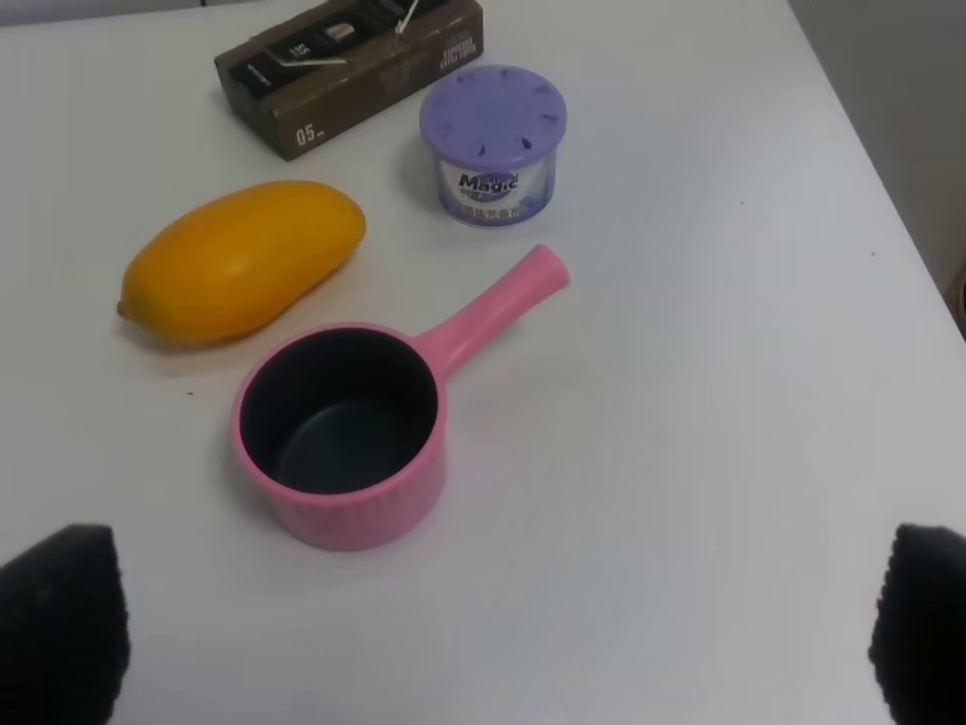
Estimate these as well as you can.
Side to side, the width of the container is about 2.6 inches.
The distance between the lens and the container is 17.9 inches.
